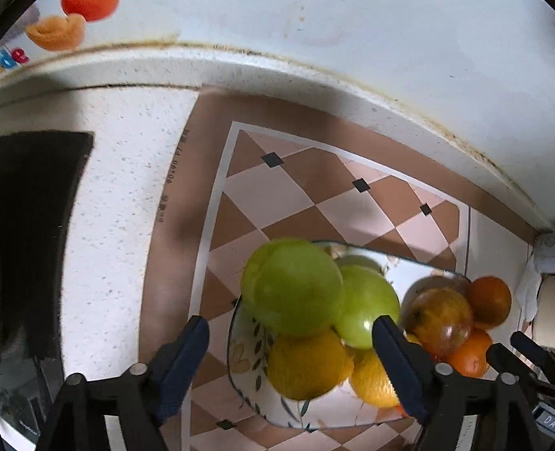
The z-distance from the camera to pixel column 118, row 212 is 17.6 centimeters.
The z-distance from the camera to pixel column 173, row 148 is 19.1 centimeters.
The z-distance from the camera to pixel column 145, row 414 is 4.7 centimeters.
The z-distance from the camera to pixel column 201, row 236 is 18.6 centimeters.
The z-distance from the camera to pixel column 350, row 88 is 18.1 centimeters.
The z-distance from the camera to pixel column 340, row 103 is 19.9 centimeters.
